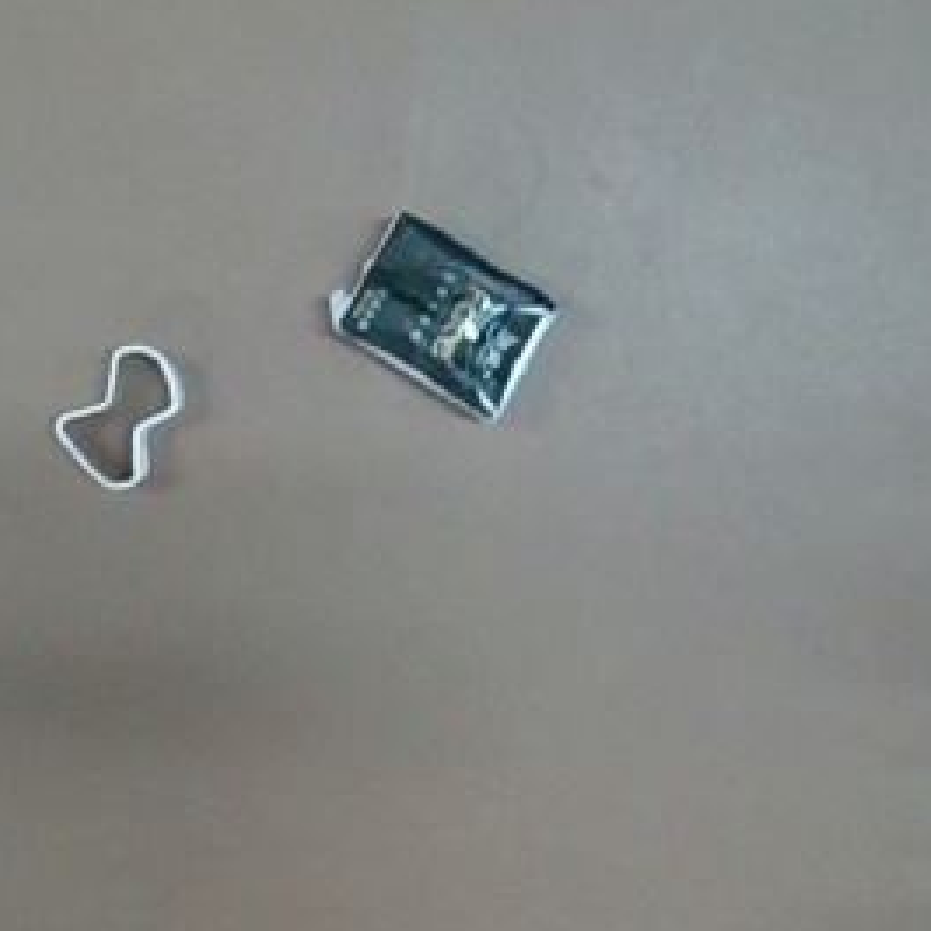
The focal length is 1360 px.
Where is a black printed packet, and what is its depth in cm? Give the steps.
Position in the image: (435, 309)
Edge pixels: (366, 269), (525, 364)
Span in the image = √((525 − 366)² + (364 − 269)²) = 185 px
Physical span ≈ 7.2 cm
Distance = focal length × physical span / span in the image = 1360 × 7.2 / 185 = 52.9 cm
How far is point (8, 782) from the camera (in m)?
0.596
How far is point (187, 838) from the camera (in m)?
0.598
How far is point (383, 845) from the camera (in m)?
0.597
